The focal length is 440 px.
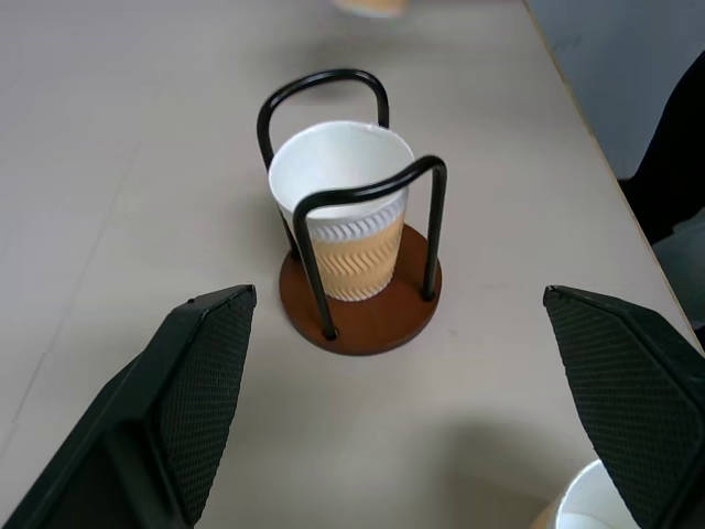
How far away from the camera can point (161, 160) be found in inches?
14.27

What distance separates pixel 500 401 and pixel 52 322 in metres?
0.289

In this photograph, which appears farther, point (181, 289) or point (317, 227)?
point (181, 289)

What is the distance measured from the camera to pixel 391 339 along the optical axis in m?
0.251

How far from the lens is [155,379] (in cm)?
6.3

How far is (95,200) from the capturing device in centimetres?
34.2

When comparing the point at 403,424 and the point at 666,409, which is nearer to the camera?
the point at 666,409

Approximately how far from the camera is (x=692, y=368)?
6.4cm

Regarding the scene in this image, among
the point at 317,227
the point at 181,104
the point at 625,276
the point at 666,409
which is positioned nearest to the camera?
the point at 666,409

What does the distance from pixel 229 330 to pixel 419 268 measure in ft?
0.660

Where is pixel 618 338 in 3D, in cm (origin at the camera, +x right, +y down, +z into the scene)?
(4.7, 1.3, 7.6)

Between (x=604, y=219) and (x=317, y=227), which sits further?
(x=604, y=219)

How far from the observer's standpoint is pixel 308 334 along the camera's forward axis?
0.256 m

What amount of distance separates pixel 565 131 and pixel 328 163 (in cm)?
23.4

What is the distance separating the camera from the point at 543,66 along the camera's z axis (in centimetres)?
41.4

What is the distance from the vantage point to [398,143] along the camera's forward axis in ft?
0.717

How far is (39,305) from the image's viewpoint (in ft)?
0.955

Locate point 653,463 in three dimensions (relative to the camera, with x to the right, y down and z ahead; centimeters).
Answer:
(4.8, 3.1, 6.7)

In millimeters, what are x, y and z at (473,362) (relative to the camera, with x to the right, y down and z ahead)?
(71, 56, 256)

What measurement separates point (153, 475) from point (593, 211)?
0.331 meters

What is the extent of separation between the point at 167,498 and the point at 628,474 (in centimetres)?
7.6

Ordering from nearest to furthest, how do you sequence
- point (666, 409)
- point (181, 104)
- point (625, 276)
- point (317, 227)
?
point (666, 409) < point (317, 227) < point (625, 276) < point (181, 104)

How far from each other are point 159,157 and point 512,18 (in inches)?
15.57
